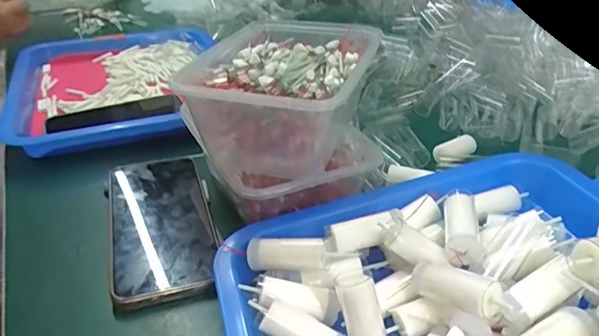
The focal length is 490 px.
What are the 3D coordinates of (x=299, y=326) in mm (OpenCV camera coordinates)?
(0, 91, 281)

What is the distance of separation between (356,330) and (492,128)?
33.7 cm

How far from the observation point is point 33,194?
424 millimetres

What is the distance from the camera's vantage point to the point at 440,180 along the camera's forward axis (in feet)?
1.187

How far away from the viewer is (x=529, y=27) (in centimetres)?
61.9

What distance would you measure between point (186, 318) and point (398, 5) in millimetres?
801

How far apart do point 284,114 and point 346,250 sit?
0.105m

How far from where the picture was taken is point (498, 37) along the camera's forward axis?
2.051ft

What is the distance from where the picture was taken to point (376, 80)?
639mm

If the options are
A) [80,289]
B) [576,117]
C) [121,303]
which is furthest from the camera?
[576,117]

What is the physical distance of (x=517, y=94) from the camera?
1.893 ft

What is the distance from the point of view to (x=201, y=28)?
2.760 feet

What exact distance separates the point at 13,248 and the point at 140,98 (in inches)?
11.03

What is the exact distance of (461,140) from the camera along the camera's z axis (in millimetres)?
477

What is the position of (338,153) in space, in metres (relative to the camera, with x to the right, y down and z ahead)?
(0.031, -0.012, 0.388)

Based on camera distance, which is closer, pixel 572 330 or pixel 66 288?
pixel 572 330

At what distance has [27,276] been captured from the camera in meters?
0.364

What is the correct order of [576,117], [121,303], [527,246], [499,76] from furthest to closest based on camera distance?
1. [499,76]
2. [576,117]
3. [121,303]
4. [527,246]

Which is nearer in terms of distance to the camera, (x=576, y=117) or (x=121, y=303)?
(x=121, y=303)

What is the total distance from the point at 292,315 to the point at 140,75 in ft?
1.592

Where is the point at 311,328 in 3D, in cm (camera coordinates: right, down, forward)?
(0.7, 9.4, 28.5)

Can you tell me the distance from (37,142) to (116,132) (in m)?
0.071

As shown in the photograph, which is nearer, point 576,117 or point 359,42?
point 359,42
